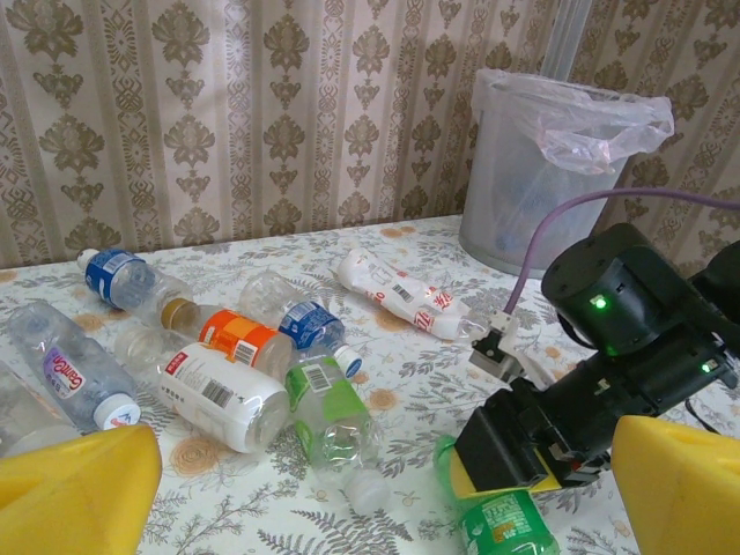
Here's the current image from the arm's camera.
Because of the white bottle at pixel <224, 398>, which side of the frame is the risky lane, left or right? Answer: Left
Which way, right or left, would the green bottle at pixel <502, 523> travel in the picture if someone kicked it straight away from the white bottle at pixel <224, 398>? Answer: Right
